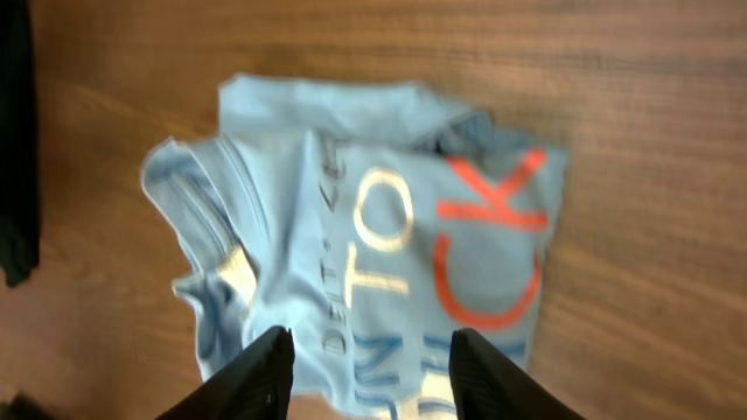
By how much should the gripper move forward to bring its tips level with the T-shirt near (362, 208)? 0.100 meters
